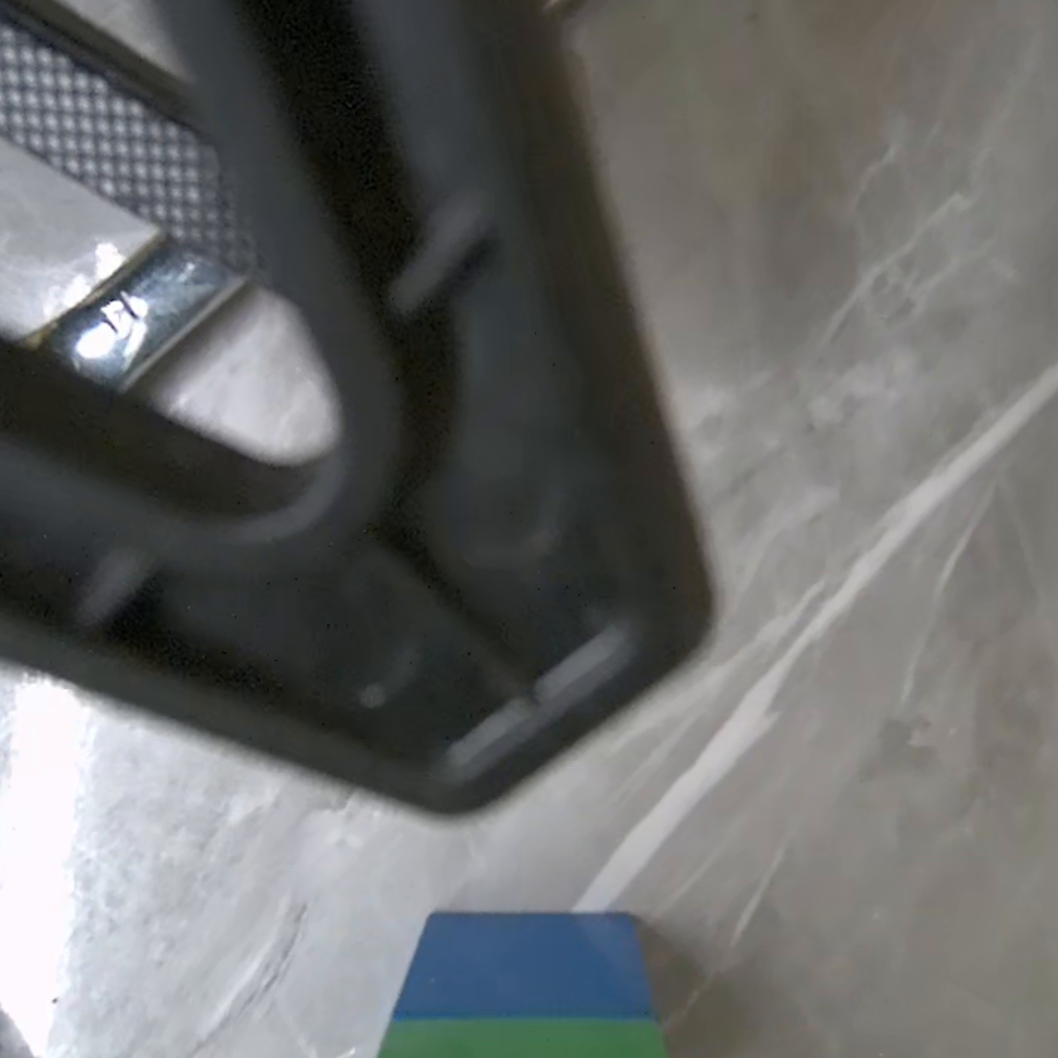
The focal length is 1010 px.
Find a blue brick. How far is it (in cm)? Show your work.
Position in the image: (497, 966)
Edges: (410, 966), (642, 965)
Span in the image = √((642 − 410)² + (966 − 965)²) = 232 px
Real span ≈ 3.1 cm
Distance = focal length × real span ÷ span in the image = 1010 × 3.1 ÷ 232 = 13.5 cm
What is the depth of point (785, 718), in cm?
15.3
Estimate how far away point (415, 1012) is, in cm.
11.8
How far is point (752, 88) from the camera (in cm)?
14.9
